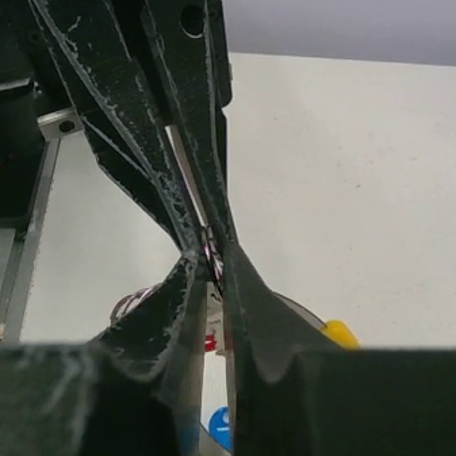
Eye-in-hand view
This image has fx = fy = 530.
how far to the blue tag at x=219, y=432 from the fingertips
It's 172mm.

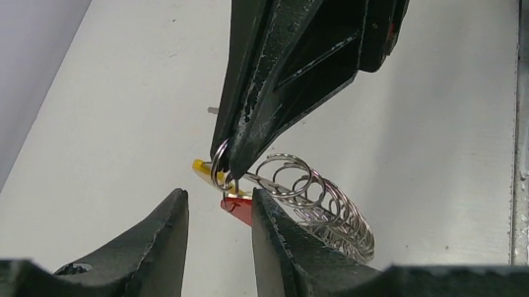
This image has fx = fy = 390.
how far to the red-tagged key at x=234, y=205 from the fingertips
It's 20mm.

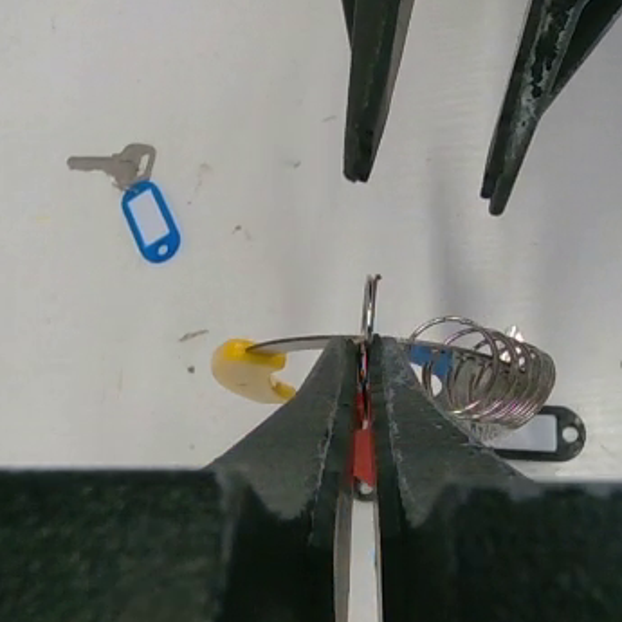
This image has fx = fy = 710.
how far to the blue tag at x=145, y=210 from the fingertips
It's 249mm.

